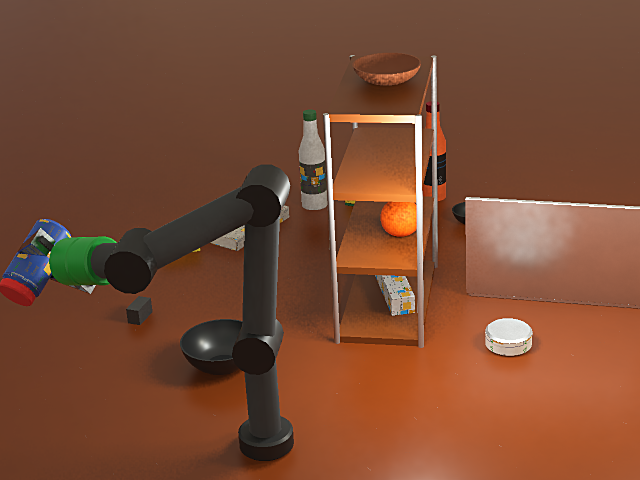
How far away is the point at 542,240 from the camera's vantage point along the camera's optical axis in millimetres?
2259

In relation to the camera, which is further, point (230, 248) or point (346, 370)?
point (230, 248)

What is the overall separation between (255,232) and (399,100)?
460 mm

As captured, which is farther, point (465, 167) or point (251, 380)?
point (465, 167)

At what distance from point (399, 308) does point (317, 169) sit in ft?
1.791

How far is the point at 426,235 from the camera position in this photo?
226.0cm

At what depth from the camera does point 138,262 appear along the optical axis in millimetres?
1656

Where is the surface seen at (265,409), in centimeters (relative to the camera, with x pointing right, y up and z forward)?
(-8.7, -27.0, 189.9)

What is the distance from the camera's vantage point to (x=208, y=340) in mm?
2223

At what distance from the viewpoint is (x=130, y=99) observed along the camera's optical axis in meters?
3.498

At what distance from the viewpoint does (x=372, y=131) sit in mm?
2349

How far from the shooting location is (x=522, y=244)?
2.274 meters

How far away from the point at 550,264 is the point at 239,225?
0.790 meters

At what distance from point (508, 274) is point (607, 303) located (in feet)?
0.649

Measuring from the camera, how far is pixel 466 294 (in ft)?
7.796

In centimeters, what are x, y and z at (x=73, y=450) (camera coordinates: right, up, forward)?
(-40.9, -34.9, 197.7)
